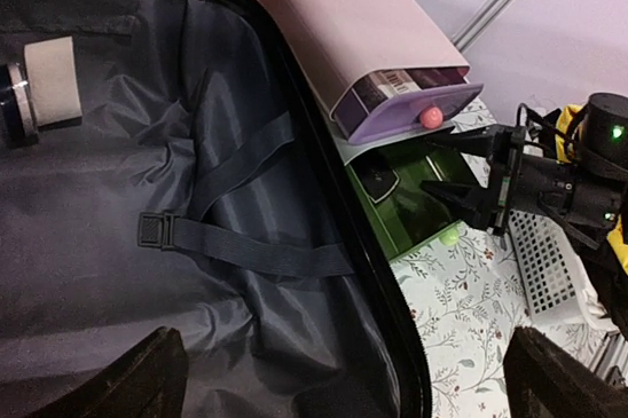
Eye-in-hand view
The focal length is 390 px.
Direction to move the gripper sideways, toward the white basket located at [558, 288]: right.
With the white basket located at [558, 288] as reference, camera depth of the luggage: closer.
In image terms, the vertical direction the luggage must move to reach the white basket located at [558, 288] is down.
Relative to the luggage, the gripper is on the right.
